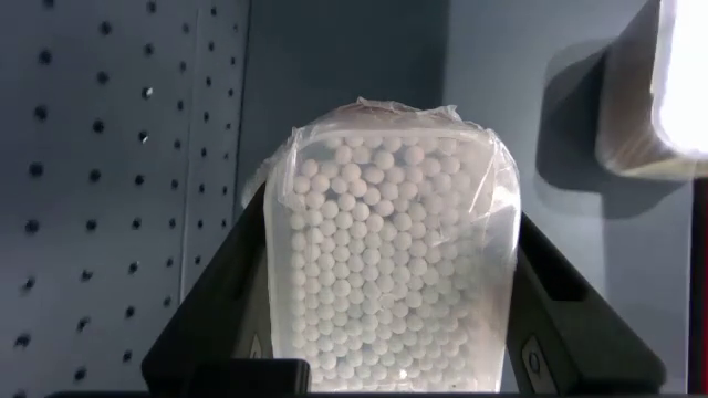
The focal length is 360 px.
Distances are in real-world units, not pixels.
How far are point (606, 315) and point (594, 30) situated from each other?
207 mm

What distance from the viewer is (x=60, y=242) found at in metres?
0.162

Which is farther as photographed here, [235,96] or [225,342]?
[235,96]

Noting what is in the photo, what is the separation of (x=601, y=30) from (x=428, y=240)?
21.0 cm

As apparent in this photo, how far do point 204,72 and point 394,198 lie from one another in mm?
197

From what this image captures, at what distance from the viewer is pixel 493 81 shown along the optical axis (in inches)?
9.09

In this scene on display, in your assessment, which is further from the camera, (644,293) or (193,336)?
(644,293)

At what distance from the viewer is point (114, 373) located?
0.188 meters

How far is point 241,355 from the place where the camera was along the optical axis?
76mm

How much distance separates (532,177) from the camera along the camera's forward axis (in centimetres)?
22.2

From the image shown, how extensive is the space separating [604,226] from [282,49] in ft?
0.831

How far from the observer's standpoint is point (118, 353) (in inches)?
7.49

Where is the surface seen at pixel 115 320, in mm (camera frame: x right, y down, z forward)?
(-123, 61, 188)

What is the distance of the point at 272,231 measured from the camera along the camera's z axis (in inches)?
3.72

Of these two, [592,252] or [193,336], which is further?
[592,252]

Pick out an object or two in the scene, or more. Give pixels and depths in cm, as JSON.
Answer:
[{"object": "cotton swab tub", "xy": [393, 243], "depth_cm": 9.3}]

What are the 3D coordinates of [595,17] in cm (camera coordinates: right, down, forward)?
(14.6, -11.2, 21.5)

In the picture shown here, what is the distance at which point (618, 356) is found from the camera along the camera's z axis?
7.1 cm
